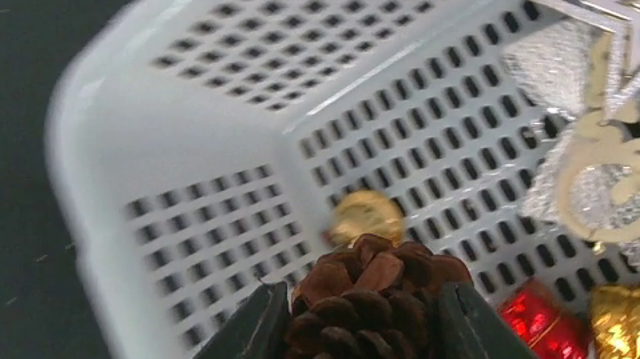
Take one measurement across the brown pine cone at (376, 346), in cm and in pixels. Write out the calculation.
Physical size ≈ 2.5 cm
Edge pixels: (289, 328), (433, 358)
Apparent size = sqrt((433 - 289)^2 + (358 - 328)^2) = 147 px
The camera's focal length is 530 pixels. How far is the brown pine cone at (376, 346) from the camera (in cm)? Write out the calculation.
Depth = focal length * physical size / apparent size = 530 * 2.5 / 147 = 9.0 cm
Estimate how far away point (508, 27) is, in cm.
22.9
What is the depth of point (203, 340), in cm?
19.1
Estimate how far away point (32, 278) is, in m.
0.345
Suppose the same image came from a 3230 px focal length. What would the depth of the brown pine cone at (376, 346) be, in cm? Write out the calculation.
Depth = focal length * physical size / apparent size = 3230 * 2.5 / 147 = 54.9 cm
